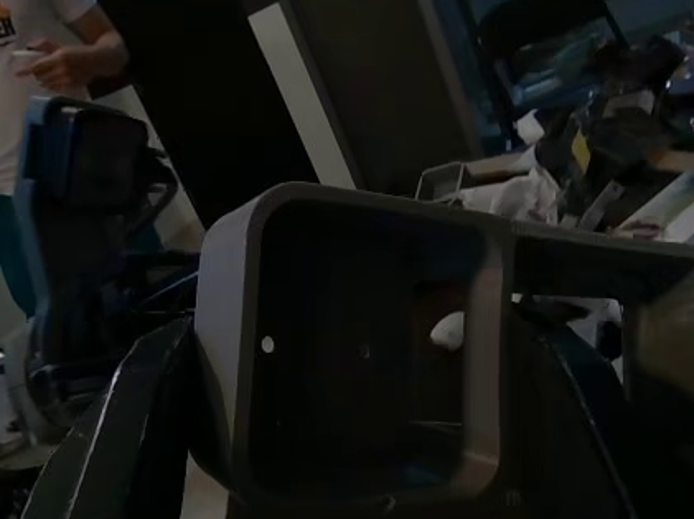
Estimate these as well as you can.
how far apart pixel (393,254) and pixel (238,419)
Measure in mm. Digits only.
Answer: 40
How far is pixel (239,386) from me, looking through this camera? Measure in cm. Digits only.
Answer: 8.4
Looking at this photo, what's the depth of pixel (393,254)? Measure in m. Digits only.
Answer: 0.111
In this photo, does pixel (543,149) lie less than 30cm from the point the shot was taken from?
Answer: No.
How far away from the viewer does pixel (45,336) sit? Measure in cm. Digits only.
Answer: 23.2
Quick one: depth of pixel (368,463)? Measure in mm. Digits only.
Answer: 107
